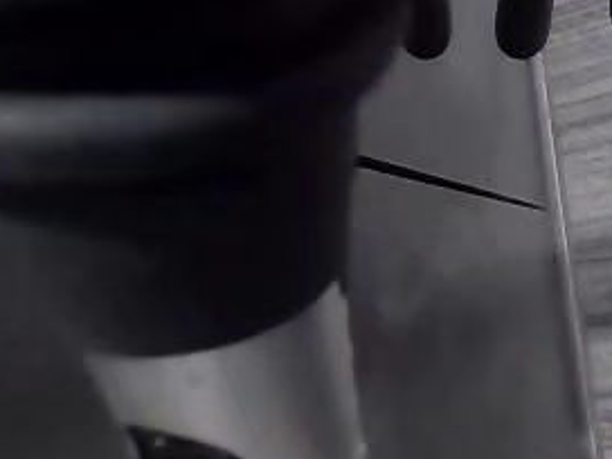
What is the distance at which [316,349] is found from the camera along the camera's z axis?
72 millimetres

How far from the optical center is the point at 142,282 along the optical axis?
0.063 m

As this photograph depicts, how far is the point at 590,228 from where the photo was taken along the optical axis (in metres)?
0.594

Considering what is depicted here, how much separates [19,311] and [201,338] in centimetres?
5.9

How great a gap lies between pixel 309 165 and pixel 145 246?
0.051 ft

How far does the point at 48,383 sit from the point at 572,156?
573 mm

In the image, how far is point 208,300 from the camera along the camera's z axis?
6.4 centimetres

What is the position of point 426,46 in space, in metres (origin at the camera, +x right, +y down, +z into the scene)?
(0.028, -0.042, 0.153)

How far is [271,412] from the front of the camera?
72 mm

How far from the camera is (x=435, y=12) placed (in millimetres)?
147

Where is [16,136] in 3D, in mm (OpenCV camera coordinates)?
(-21, -7, 56)

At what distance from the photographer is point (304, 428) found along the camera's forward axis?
0.245 ft

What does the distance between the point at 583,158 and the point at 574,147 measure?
0.014 metres

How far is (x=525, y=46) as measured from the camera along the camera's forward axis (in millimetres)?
171

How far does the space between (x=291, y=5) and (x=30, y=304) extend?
3.13 inches

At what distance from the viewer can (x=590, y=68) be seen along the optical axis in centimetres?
59.0

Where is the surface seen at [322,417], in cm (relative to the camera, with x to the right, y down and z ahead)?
(0.2, 2.1, 7.6)
